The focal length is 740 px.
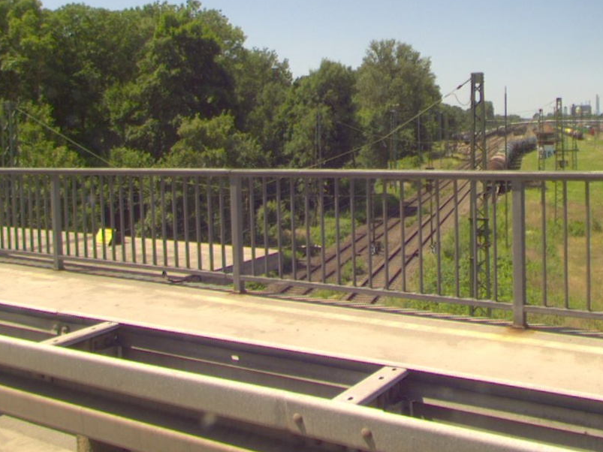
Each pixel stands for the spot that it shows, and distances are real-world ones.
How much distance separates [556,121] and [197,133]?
30705 millimetres

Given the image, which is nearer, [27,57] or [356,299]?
[356,299]

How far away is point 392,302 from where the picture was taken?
133 feet

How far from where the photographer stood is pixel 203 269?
7.16 m

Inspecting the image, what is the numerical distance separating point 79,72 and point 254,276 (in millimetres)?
68394

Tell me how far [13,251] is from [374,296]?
37.1m

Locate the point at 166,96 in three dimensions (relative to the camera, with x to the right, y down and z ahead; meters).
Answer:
(-12.29, -11.41, 66.72)

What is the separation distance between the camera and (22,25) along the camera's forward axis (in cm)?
5997

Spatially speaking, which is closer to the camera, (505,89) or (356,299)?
(356,299)

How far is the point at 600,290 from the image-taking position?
42.3 m

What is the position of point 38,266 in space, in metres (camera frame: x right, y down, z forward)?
(-2.70, 0.39, 7.71)

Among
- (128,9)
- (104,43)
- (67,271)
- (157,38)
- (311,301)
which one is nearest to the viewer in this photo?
(67,271)

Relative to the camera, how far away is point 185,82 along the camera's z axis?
2706 inches

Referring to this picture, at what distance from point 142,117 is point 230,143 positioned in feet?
60.0

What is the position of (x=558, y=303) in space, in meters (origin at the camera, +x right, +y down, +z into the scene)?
(12.44, 3.59, 35.94)

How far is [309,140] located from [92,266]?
69898 millimetres

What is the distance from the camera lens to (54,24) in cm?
6791

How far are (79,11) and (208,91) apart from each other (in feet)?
52.2

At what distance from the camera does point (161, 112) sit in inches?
2679

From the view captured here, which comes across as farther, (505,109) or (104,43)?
(104,43)

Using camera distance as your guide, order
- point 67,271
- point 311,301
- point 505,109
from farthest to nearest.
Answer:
point 505,109 > point 311,301 > point 67,271

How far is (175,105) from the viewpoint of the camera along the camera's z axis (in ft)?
219

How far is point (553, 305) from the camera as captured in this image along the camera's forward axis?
35780 mm
